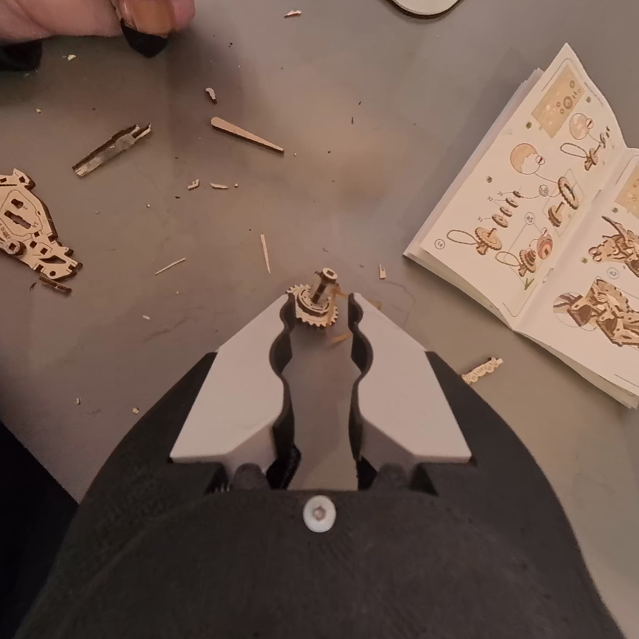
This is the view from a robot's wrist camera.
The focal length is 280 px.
<question>For point (334, 396) and point (388, 443), how much farther from the camera is the first (metres)?</question>
<answer>0.108 meters</answer>
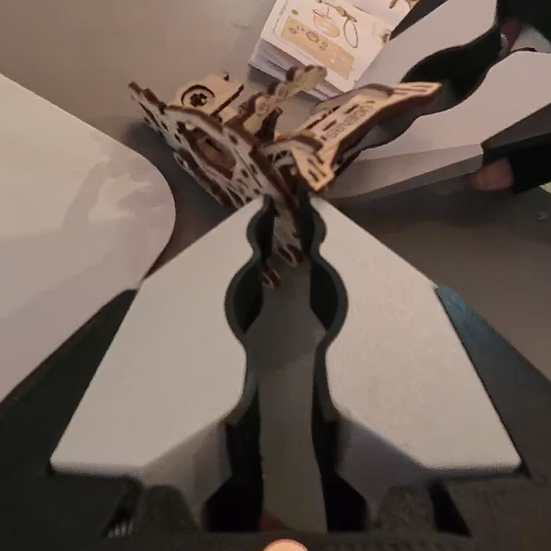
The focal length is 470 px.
<question>For point (437, 267) and the model at (214, 148), how much farther from the camera is the first (metres)?</question>
<answer>0.056 meters</answer>
